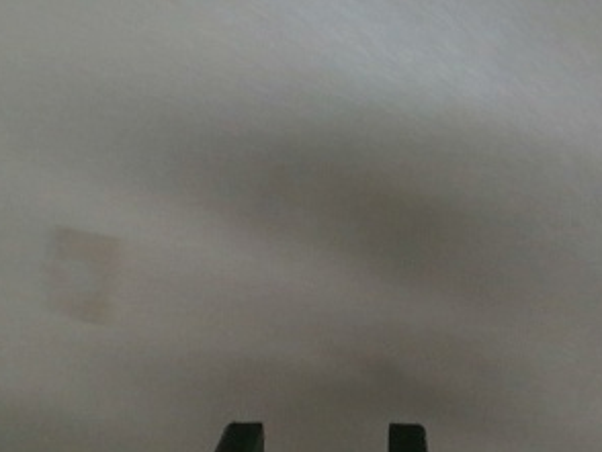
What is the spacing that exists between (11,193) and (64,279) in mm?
31

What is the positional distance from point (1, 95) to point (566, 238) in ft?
0.579

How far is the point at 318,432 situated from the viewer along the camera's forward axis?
0.257 meters

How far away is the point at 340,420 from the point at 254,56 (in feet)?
0.382

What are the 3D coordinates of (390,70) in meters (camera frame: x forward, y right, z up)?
(0.230, 0.026, 0.046)

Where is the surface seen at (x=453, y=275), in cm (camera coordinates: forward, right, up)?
(24.1, 4.7, -1.5)

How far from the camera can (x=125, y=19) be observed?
237 millimetres

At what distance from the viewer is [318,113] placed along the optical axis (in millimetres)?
236

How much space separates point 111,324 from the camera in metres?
0.258

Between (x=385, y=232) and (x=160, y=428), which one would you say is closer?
(x=385, y=232)

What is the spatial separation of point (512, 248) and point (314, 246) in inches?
2.37

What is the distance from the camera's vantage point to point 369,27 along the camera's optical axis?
22.9 centimetres

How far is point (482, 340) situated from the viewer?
0.244 m

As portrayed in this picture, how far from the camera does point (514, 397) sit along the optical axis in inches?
9.71

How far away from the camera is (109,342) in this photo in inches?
10.21

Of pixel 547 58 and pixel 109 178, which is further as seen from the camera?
pixel 109 178

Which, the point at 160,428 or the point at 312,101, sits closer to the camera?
the point at 312,101

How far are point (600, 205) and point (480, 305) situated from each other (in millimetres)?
47

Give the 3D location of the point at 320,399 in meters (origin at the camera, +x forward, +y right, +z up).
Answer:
(0.255, 0.007, -0.054)

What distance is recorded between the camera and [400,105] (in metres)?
0.232

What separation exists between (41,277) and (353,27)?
12.4cm
